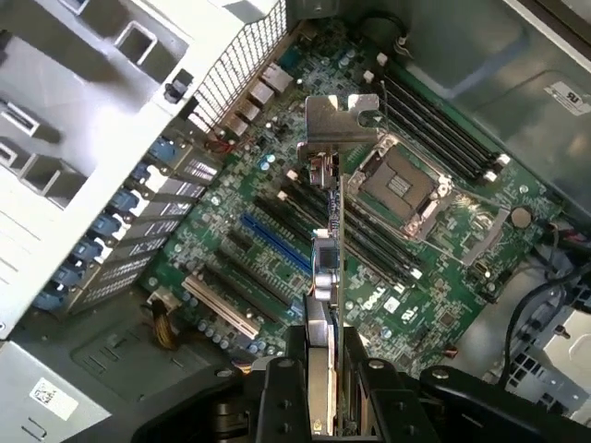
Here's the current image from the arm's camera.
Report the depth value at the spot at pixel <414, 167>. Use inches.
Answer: 13.6 inches.
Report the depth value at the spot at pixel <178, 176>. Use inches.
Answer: 10.1 inches.
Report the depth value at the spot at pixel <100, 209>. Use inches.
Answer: 7.8 inches.
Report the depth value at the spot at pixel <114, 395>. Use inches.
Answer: 8.8 inches.
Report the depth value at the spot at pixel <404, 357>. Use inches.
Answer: 13.9 inches.
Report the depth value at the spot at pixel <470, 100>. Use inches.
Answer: 12.6 inches.
